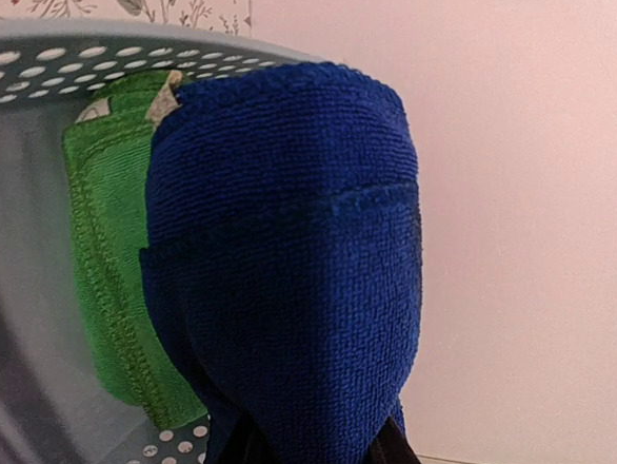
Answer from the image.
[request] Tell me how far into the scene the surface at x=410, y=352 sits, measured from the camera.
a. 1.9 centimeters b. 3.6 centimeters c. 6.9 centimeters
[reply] c.
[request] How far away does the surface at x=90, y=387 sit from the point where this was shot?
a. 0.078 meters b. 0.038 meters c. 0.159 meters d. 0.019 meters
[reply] c.
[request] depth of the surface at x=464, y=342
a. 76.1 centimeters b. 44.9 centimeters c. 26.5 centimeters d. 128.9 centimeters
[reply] c.
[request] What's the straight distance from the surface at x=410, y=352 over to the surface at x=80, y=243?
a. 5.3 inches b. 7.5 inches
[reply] a.
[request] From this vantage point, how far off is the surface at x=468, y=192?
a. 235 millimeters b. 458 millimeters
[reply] a.
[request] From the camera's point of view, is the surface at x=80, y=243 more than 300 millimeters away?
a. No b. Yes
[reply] a.
